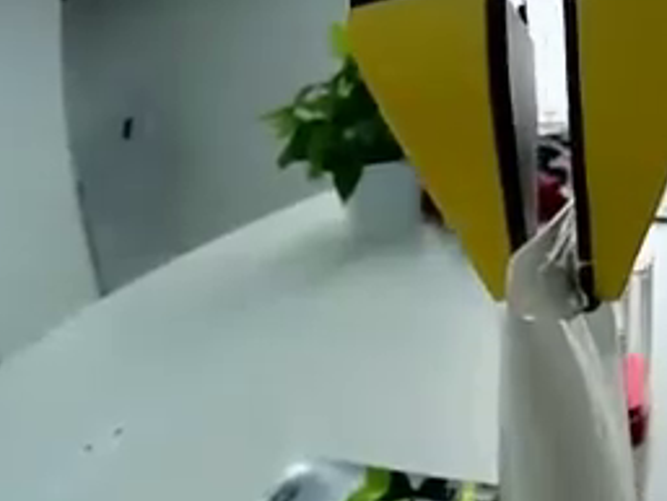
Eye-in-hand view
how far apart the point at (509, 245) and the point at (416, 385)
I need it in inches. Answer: About 13.9 in apart.
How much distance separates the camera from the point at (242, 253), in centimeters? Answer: Looks like 108.7 cm.
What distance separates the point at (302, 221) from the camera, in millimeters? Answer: About 1287 mm from the camera.
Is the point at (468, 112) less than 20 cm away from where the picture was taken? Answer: Yep
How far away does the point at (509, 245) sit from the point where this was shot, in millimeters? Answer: Depth: 75 mm.
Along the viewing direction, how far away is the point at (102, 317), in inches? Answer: Close to 36.4 in.
